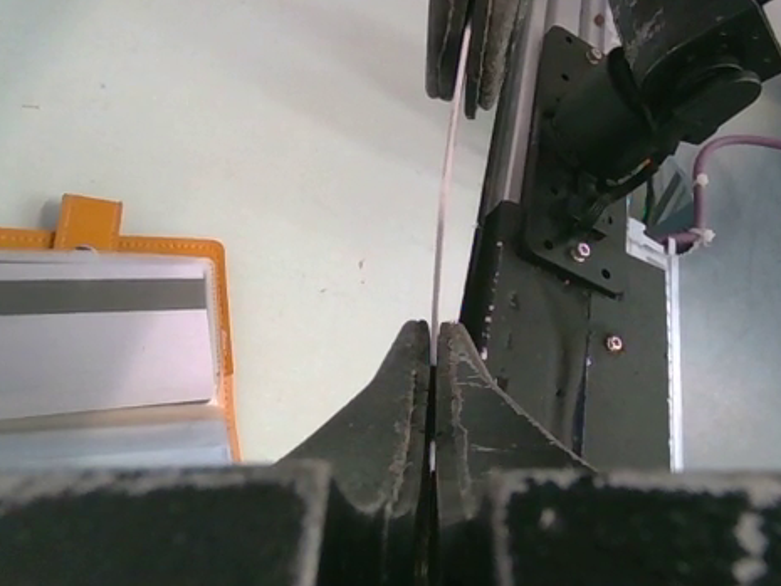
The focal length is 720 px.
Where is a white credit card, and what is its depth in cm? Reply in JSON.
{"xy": [74, 331], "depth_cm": 25.4}
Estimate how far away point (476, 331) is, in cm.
35.8
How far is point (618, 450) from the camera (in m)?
0.36
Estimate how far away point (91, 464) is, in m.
0.24
